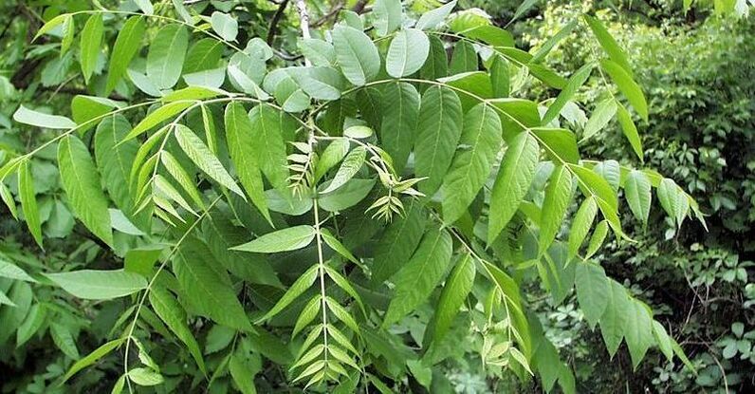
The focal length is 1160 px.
Question: depth of the green leaflet @ (471, 161)
Round it.
Answer: 91 cm

Question: farther from camera: point (461, 62) than point (406, 102)? Write 1 for yes and 0 for no.
Answer: 1

Question: What's the distance to point (625, 318) from the camera position? Round it.
Answer: 115 cm

Question: What depth would a depth sensor at the camera report for point (596, 300)? Round it.
Answer: 112 cm

Question: The green leaflet @ (471, 161) to point (461, 62), how far? Round it.
Answer: 22 cm

